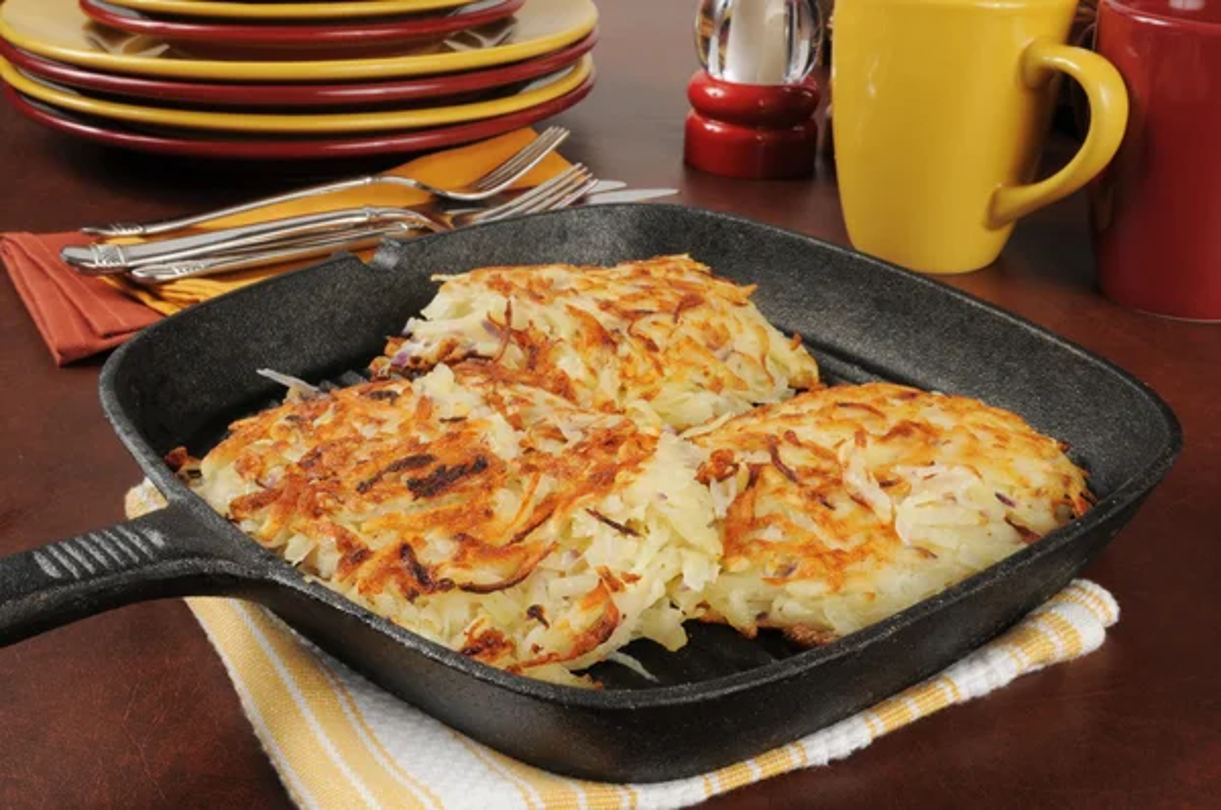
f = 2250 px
How far off is the fork at (x=308, y=228) from the mug handle at (x=1095, y=137) in inches? Number only. 10.8
Determine the length of the fork at (x=308, y=228). Give it in inches. Number only. 7.2
Any idea how wide the mug handle at (x=1095, y=137) is in inches? Number only. 1.6
